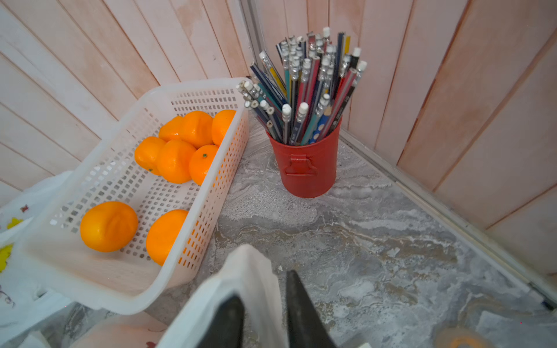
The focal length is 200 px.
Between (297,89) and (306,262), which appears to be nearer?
(297,89)

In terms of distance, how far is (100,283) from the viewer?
0.204 m

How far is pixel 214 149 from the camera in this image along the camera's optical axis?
1.117ft

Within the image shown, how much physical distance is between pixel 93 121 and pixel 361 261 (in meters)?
0.649

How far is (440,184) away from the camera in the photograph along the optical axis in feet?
0.916

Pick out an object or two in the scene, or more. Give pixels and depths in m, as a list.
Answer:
- white strap (247, 271): 0.096 m
- red pencil tin (307, 168): 0.247 m

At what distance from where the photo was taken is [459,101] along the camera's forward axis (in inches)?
8.24

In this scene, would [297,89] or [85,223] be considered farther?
[85,223]

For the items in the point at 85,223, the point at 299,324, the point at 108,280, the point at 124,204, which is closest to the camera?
the point at 299,324

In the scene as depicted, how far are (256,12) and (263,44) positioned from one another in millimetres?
68

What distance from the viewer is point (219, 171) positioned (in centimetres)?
27.3

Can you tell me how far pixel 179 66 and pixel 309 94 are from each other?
0.450m

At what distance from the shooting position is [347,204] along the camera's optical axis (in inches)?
11.32

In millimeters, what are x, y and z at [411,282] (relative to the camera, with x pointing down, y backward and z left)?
(117, -219, -163)

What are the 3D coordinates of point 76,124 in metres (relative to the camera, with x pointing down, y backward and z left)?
(-0.109, -0.478, 0.471)

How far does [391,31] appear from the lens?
0.763 feet

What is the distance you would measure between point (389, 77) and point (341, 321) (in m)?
0.294

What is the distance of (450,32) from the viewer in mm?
187
